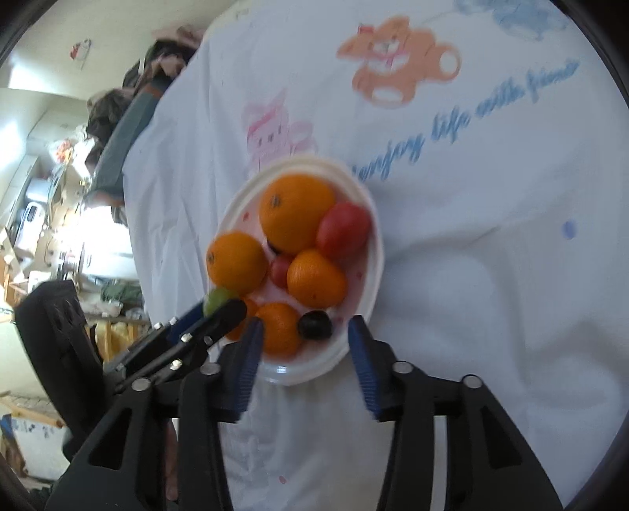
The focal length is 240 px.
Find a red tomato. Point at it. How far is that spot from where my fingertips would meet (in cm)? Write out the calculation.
Where the fingertips would meet: pixel (307, 328), depth ≈ 12.9 cm
Red tomato: pixel (346, 226), depth ≈ 14.3 cm
Ahead = object depth - fingertip depth = 14.3 - 12.9 = 1.4 cm
Right of the fingertips ≈ 2.3 cm
Down from the fingertips ≈ -5.8 cm
Straight-line distance = √(ahead² + right² + down²) = √(1.4² + 2.3² + (-5.8)²) = 6.4 cm
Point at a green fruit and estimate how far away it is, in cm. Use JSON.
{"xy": [217, 297], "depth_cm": 16.9}
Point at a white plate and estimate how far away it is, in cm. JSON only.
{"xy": [315, 359], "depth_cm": 16.5}
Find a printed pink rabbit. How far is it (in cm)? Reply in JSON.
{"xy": [271, 139], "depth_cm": 25.1}
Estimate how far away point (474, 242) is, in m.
0.113
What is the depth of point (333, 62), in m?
0.196
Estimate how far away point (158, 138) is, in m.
0.426
